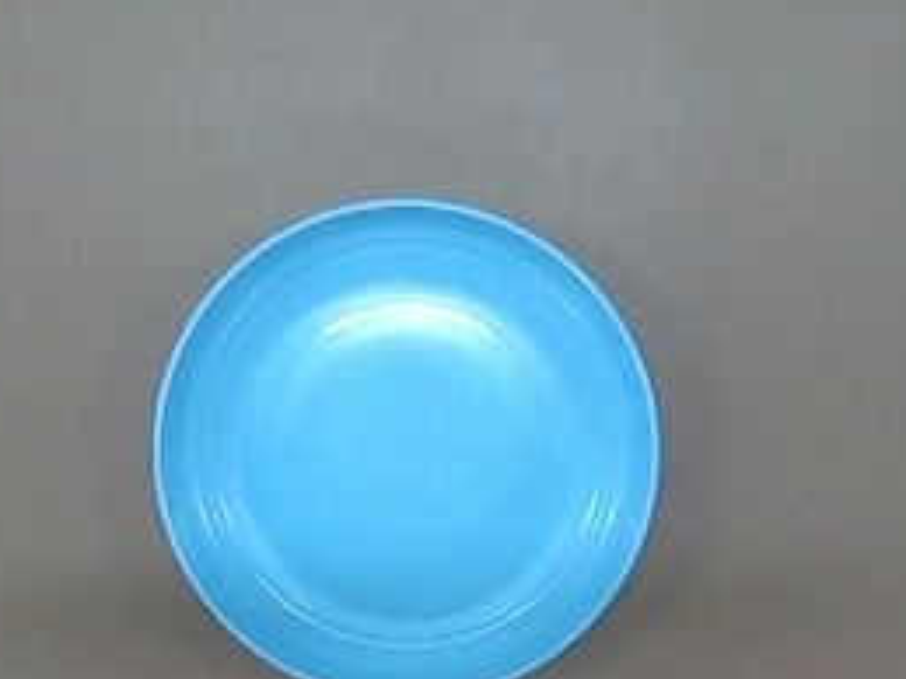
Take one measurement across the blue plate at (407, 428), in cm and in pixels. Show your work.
Actual size ≈ 19.7 cm
Edges: (155, 451), (655, 451)
Size in pixels = 655 - 155 = 500 px
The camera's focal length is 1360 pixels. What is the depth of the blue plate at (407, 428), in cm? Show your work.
Distance from the camera = focal length · actual size / size in pixels = 1360 · 19.7 / 500 = 53.6 cm
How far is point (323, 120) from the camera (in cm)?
53.5
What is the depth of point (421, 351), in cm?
54.1
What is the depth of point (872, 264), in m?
0.539
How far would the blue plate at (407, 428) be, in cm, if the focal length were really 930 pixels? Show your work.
Distance from the camera = focal length · actual size / size in pixels = 930 · 19.7 / 500 = 36.6 cm
